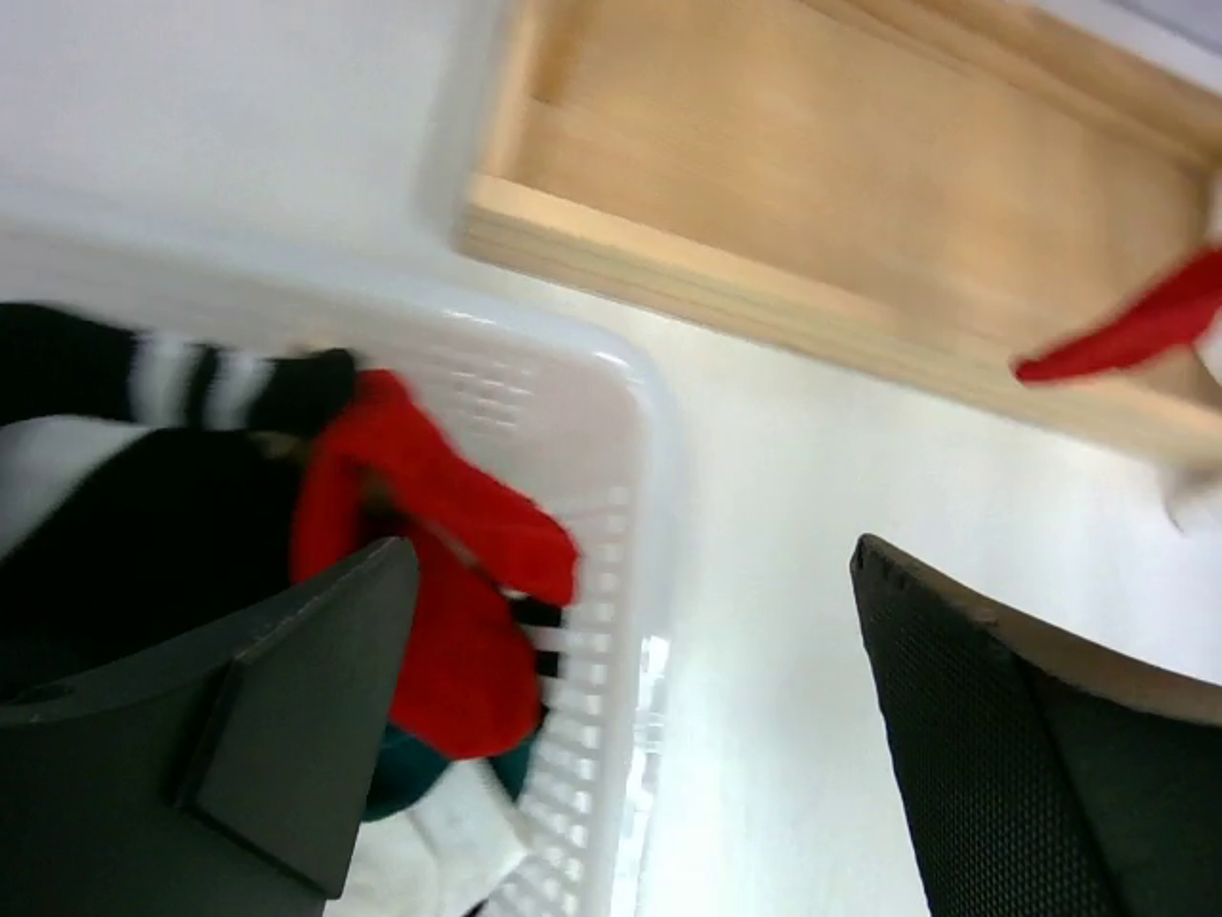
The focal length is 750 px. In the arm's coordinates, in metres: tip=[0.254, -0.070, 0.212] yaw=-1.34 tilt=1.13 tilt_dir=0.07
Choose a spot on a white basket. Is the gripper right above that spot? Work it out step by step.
White basket: pixel (541, 396)
Going straight down, the gripper lands at: (492, 603)
Error right in the picture ≈ 0.006 m
Error up in the picture ≈ 0.076 m
Picture right, in the arm's axes = (cos(yaw), sin(yaw)) = (cos(-1.34), sin(-1.34)) = (0.229, -0.973)
Picture up, in the arm's axes = (-sin(yaw), cos(yaw)) = (0.973, 0.229)
Move = error right · picture right + error up · picture up = 0.006 · (0.229, -0.973) + 0.076 · (0.973, 0.229) = (0.075, 0.012) m
Goal = tip + move = (0.254, -0.070) + (0.075, 0.012) = (0.329, -0.058) m
Distance to move = √(0.075² + 0.012²) = 0.076 m
Lined up (within 0.02 m)? 0.076 ≥ 0.02, so no
